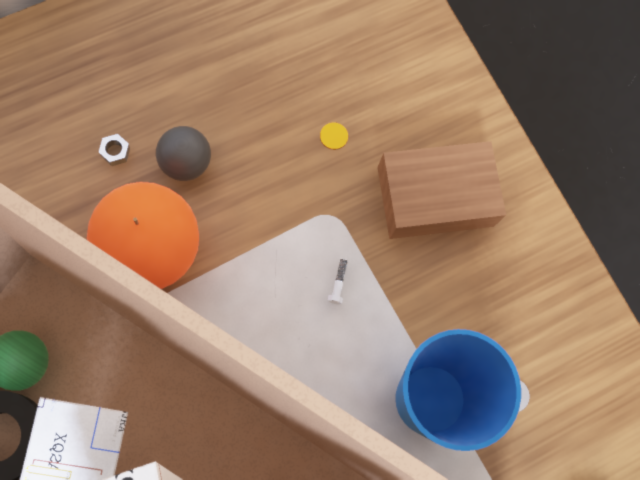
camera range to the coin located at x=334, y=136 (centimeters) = 64.0
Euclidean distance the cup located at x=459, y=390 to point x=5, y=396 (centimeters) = 31.0
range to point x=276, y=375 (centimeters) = 37.4
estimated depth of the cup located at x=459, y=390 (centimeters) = 59.6
